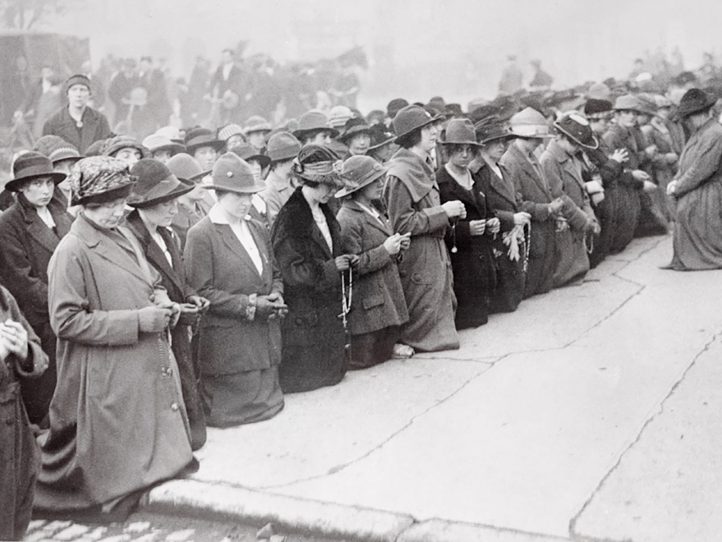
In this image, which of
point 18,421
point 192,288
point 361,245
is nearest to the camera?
point 18,421

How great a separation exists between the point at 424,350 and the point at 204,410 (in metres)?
2.19

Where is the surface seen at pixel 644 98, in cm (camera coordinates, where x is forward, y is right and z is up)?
(1218, 385, 234)

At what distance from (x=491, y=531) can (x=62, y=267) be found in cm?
260

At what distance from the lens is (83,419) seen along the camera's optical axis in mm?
4916

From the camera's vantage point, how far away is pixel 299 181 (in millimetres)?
6738

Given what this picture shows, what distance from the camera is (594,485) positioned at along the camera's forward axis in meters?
4.79

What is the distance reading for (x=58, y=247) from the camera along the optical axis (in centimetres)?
494

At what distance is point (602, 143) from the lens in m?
11.1

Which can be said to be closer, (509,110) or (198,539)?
(198,539)

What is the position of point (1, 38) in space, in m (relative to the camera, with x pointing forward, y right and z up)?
(12.11, -4.74, 3.07)

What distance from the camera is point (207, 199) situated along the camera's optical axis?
26.9 ft

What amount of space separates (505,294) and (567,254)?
1.37 metres

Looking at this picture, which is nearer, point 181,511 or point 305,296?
point 181,511

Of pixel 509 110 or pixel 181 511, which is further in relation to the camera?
pixel 509 110

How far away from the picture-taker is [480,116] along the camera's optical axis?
10031 millimetres

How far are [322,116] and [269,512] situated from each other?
5.47 metres

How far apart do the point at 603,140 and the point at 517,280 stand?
10.3 ft

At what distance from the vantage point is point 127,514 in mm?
4995

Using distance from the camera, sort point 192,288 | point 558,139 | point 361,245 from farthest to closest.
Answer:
1. point 558,139
2. point 361,245
3. point 192,288

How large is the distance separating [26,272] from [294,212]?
1.86m

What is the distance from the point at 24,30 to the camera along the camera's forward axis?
12.6 meters

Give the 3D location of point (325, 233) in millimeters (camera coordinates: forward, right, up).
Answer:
(6857, -270, 281)
